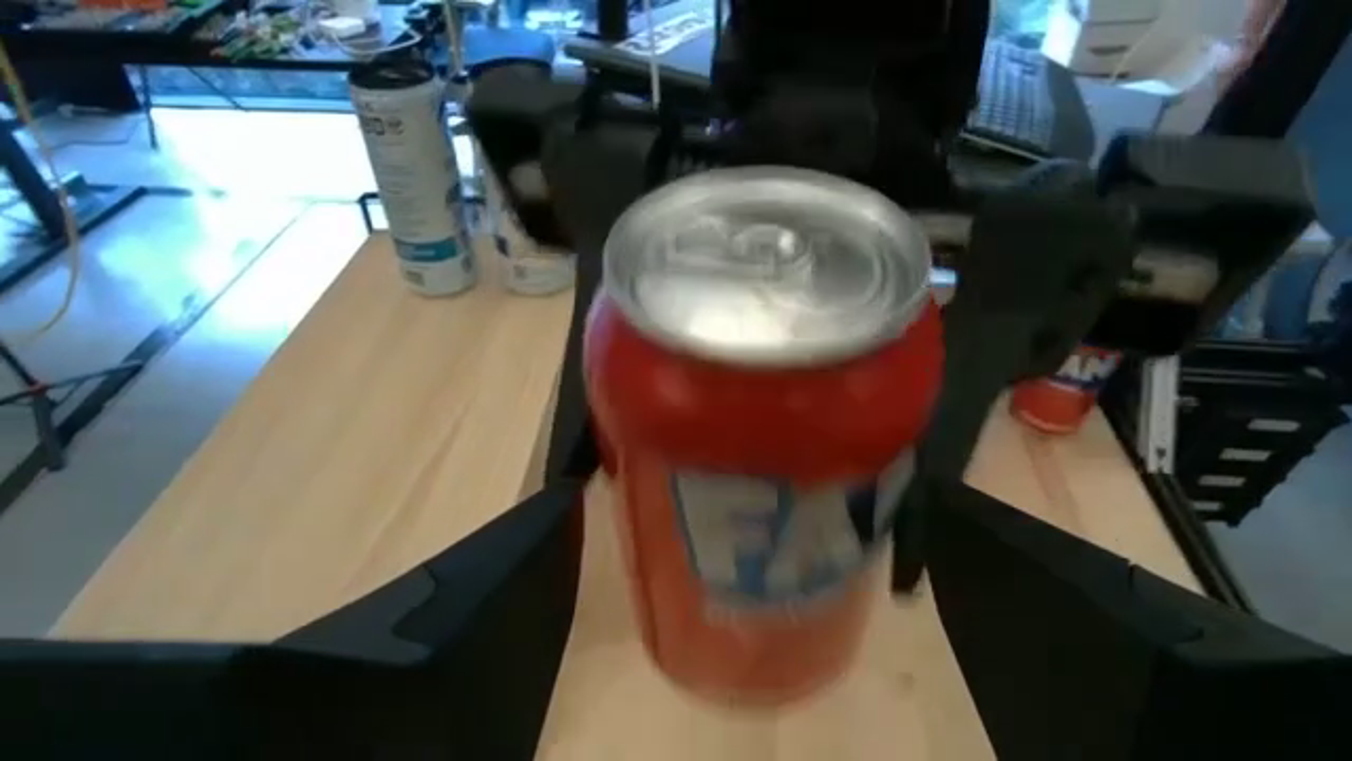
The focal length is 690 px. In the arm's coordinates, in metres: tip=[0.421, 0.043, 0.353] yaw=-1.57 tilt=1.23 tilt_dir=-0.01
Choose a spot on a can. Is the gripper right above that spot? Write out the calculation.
Can: at (772, 423)
Going straight down, the gripper lands at: (745, 507)
Offset right in the image ≈ 0.003 m
Offset up in the image ≈ 0.002 m
Image right, in the arm's axes = (cos(yaw), sin(yaw)) = (cos(-1.57), sin(-1.57)) = (0.001, -1.000)
Image up, in the arm's axes = (-sin(yaw), cos(yaw)) = (1.000, 0.001)
Move = offset right × image right + offset up × image up = 0.003 × (0.001, -1.000) + 0.002 × (1.000, 0.001) = (0.002, -0.003) m
Goal = tip + move = (0.421, 0.043) + (0.002, -0.003) = (0.423, 0.040) m
Length of the move = √(0.002² + (-0.003)²) = 0.004 m
Lined up (within 0.02 m)? 0.004 < 0.02, so yes
